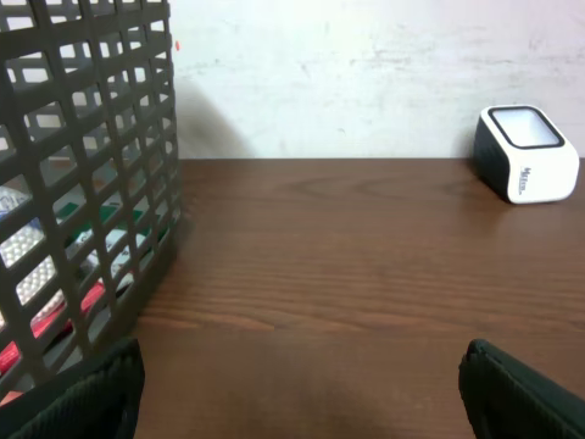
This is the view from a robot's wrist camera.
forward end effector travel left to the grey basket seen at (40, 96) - 12 centimetres
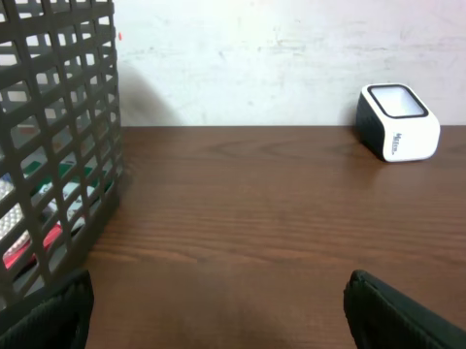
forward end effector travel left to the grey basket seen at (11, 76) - 12 centimetres
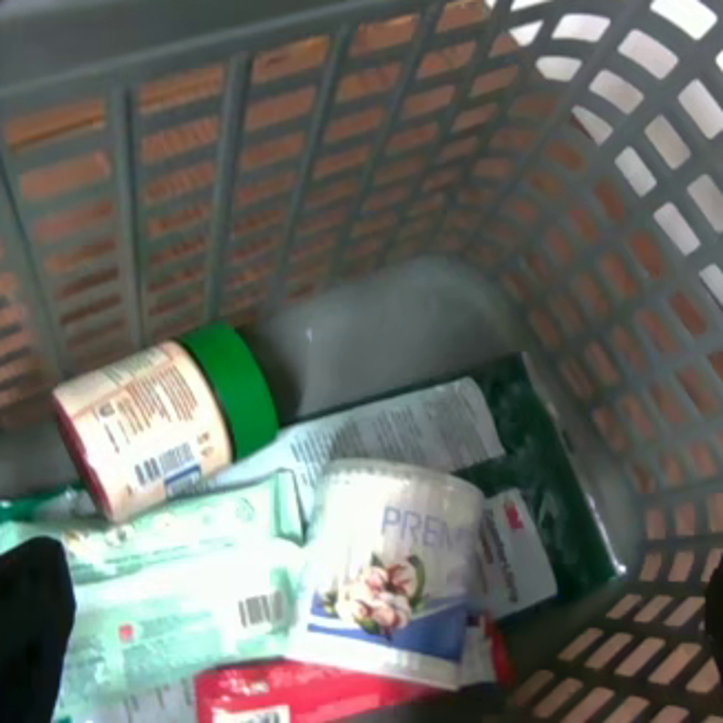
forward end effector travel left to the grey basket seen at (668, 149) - 26 centimetres
